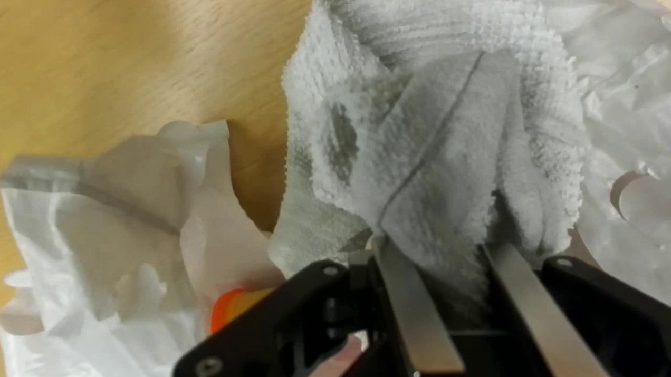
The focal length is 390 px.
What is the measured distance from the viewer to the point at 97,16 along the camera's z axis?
0.216m

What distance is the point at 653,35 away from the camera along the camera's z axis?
15.2 cm

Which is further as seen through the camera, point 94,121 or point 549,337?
point 94,121

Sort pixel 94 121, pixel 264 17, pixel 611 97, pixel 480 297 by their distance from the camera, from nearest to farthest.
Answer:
pixel 480 297 < pixel 611 97 < pixel 264 17 < pixel 94 121

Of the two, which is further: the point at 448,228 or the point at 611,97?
the point at 611,97

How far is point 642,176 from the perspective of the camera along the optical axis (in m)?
0.174

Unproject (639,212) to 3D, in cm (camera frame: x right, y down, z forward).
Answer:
(14.2, 1.1, 18.0)

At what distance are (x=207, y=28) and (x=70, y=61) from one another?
0.307ft

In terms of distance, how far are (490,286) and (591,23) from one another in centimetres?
12.4

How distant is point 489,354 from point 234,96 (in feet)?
0.582

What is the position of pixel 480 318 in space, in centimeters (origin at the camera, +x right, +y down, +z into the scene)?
(4.0, 3.6, 10.7)

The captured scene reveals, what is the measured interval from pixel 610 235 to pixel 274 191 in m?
0.174

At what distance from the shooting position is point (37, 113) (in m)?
0.249

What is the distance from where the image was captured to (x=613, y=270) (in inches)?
7.44

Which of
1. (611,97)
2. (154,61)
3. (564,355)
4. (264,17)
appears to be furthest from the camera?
(154,61)

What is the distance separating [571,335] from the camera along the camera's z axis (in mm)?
81

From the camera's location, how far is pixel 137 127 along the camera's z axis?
9.23 inches

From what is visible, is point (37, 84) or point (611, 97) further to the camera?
point (37, 84)

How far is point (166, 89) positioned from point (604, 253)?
0.246 metres

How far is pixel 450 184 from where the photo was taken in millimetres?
125

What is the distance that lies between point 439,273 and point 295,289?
0.142 feet

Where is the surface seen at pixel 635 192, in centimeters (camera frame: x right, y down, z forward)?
(13.8, 0.2, 17.7)

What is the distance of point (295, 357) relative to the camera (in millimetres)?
98
